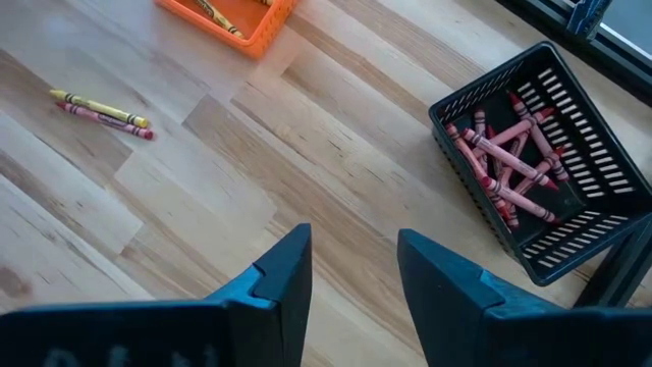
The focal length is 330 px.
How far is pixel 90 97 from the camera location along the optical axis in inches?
11.89

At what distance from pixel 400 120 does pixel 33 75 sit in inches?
13.51

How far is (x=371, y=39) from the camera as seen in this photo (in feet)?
1.016

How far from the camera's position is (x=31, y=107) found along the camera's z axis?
0.985 feet

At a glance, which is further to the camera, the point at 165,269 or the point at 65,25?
the point at 65,25

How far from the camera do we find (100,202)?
0.292 m

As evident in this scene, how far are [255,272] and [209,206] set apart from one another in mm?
240

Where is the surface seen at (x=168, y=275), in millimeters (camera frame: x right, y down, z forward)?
(-142, 80, 287)

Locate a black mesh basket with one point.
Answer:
(585, 240)

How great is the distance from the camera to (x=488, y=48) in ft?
1.014

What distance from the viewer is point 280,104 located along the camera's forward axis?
30.3 centimetres

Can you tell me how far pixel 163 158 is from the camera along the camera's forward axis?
11.69 inches

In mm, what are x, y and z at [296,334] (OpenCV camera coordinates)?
(-8, 37, 80)

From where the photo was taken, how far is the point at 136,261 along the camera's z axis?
288 millimetres

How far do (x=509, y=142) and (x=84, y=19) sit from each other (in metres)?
0.409

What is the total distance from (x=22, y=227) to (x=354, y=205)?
294 millimetres
